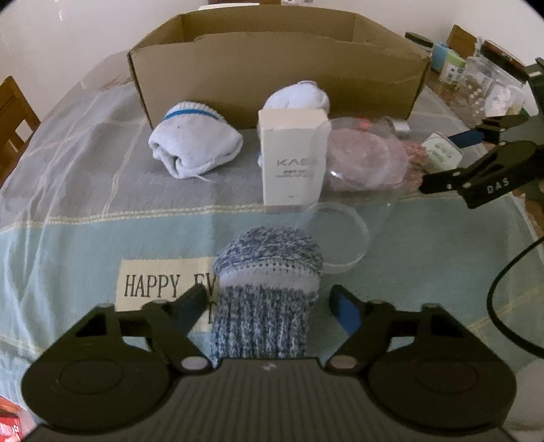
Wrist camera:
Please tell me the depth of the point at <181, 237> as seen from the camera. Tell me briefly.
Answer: Looks like 18.4cm.
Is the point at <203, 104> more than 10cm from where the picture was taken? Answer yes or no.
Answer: Yes.
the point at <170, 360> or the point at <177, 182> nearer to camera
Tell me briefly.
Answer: Looks like the point at <170, 360>.
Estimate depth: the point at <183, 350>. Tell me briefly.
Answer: I'd say 6.5cm.
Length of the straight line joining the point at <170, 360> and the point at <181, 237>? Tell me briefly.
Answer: approx 13.4cm
